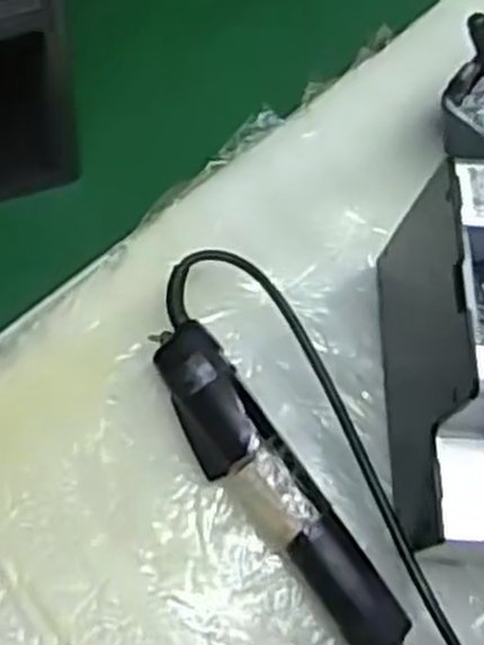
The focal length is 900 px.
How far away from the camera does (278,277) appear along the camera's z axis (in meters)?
0.572

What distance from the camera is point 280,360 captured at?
0.555 metres

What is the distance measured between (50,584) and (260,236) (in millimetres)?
243

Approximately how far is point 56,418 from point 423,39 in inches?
14.96

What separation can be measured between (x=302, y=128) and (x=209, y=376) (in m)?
0.205

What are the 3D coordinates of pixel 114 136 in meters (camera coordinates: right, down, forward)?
(-0.125, -0.181, 0.851)

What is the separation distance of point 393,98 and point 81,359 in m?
0.286

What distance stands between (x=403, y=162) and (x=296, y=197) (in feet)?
0.264

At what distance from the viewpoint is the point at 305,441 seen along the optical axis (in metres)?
0.544

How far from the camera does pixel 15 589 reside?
494mm

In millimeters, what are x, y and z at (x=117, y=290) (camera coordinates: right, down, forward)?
(-79, -21, 557)

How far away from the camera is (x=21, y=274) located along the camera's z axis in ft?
2.680

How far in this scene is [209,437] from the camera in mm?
515

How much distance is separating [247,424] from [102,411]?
86mm

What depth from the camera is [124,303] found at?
55.4 centimetres

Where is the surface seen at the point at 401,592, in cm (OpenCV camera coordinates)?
(8.5, 14.5, 51.5)

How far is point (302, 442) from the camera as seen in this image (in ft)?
1.781

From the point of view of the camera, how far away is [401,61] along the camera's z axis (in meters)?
0.645
